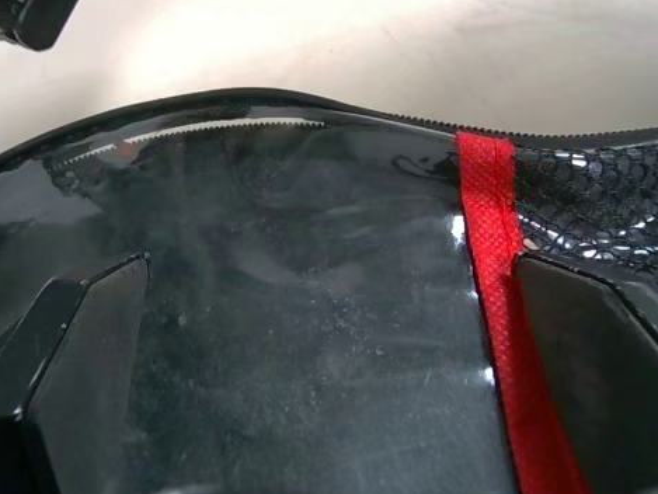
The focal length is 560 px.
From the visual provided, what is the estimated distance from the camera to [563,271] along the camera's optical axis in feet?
0.301

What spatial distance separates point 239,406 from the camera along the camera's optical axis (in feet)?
0.344

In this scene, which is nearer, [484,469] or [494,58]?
[484,469]

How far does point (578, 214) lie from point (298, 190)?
0.194 feet

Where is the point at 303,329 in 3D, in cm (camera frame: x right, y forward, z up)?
(-0.5, 11.1, -1.6)

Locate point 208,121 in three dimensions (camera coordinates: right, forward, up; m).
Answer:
(-0.030, 0.135, 0.031)

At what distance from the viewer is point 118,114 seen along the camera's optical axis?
13.8 cm

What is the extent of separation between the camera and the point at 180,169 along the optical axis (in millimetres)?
131

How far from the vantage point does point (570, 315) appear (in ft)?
0.290

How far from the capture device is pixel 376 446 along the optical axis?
100 mm

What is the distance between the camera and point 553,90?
0.168 meters

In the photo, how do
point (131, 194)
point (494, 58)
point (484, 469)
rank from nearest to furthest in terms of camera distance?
point (484, 469) < point (131, 194) < point (494, 58)

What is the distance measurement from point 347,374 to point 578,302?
0.140ft

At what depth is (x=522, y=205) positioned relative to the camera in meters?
0.117

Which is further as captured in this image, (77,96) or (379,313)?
(77,96)

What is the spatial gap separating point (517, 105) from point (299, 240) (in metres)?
0.086

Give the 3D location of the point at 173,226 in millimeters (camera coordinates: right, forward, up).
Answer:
(-36, 125, 5)

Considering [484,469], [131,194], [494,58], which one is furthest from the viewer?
[494,58]

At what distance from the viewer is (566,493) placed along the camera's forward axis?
0.301 ft

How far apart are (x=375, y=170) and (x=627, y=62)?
9.9cm

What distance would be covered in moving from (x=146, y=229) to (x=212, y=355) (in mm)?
35

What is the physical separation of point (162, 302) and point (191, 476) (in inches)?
1.38
